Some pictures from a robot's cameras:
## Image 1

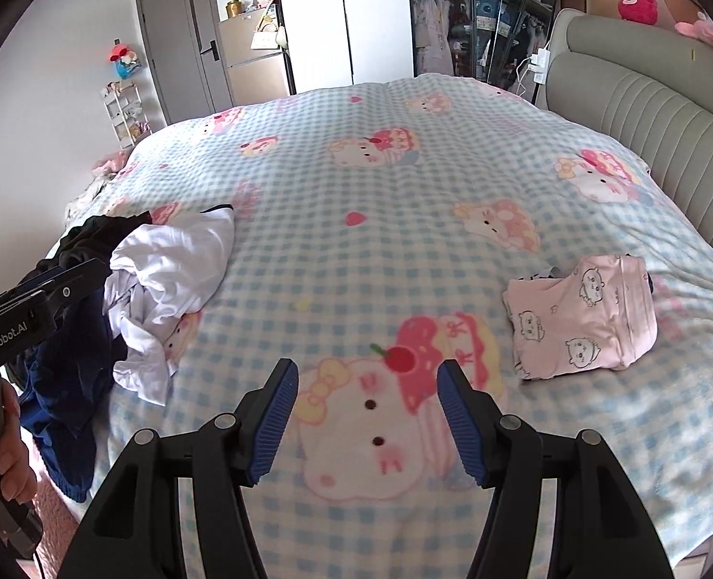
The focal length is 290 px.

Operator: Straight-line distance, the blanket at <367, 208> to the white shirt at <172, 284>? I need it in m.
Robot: 0.326
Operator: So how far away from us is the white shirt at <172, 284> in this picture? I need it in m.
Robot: 0.343
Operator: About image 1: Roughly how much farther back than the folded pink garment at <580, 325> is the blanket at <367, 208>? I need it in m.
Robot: 0.222
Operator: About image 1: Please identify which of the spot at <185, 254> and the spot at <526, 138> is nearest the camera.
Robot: spot at <185, 254>
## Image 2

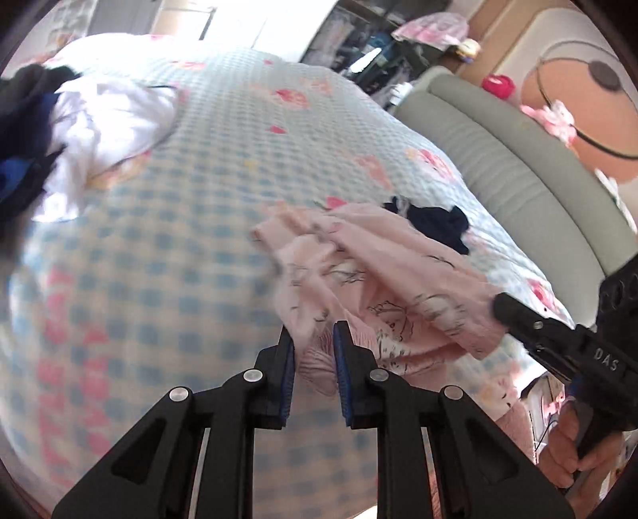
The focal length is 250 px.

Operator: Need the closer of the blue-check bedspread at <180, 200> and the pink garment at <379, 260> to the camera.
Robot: pink garment
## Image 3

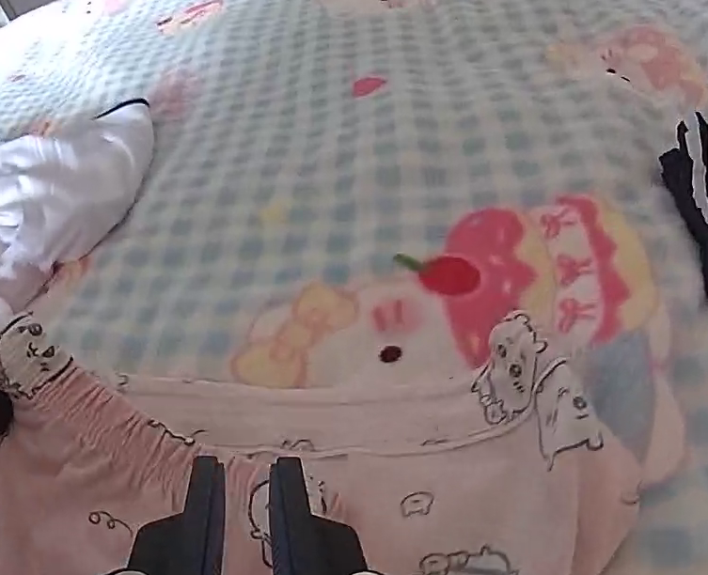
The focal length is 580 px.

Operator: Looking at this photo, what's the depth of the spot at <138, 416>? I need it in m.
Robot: 0.175
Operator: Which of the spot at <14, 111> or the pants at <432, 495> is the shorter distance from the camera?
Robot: pants at <432, 495>
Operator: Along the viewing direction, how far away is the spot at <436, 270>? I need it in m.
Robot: 0.303
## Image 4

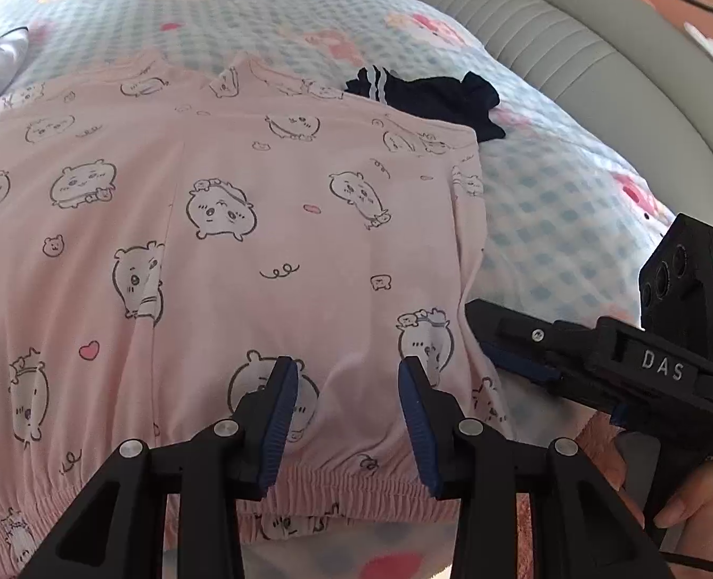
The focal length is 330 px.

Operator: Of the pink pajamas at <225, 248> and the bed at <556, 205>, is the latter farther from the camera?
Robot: yes
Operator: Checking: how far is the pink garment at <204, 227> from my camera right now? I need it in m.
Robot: 0.144
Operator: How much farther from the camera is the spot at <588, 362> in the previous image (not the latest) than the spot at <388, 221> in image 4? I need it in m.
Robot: 0.039
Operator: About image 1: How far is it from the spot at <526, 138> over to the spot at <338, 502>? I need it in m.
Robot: 0.749
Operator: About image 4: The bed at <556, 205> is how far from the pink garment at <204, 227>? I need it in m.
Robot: 0.302
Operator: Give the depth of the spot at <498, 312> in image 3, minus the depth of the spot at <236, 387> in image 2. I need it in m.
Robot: 0.208
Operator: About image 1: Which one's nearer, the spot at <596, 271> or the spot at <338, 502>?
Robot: spot at <338, 502>
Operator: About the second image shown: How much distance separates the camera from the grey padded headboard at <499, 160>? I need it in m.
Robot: 0.681
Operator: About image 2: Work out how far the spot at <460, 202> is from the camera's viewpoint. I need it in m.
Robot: 0.585
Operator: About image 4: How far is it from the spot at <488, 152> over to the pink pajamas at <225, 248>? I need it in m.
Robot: 0.304
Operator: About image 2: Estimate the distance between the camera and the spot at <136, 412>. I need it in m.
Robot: 0.099
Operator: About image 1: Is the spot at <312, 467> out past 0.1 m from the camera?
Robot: yes
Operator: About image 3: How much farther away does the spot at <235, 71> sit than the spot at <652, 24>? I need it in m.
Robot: 0.148
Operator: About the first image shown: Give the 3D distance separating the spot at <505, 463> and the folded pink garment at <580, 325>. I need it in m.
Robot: 0.284
